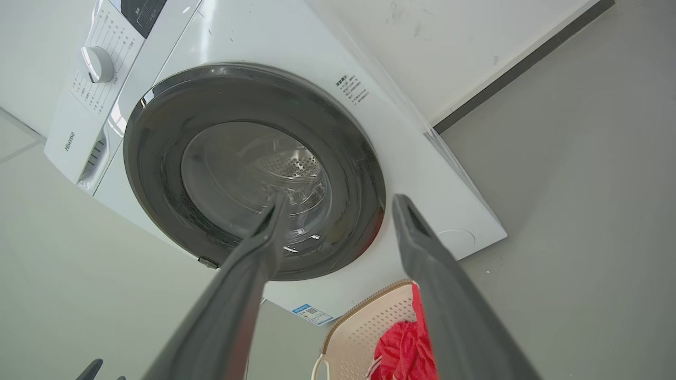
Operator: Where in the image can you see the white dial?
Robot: [99, 65]
